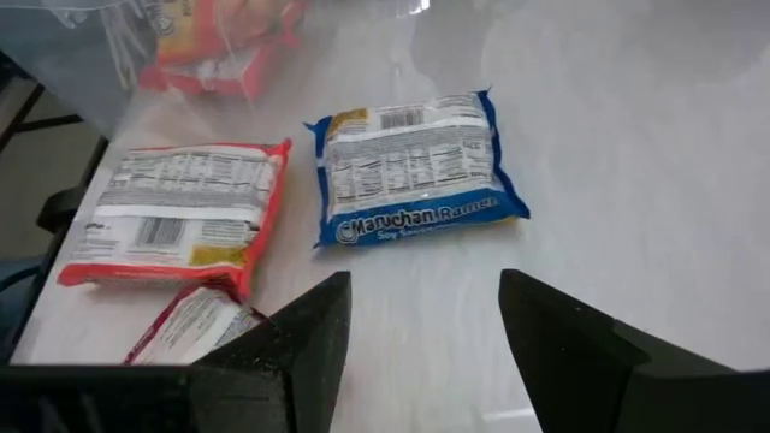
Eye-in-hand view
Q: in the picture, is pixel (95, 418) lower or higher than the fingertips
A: Lower.
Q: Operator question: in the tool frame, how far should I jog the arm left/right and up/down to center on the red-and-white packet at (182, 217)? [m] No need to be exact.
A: Left: 0.14 m and down: 0.03 m.
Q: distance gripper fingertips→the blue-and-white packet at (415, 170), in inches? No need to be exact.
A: 6 in.
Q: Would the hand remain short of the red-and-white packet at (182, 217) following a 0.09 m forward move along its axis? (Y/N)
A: Y.
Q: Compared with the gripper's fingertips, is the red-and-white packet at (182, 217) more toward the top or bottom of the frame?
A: Top.
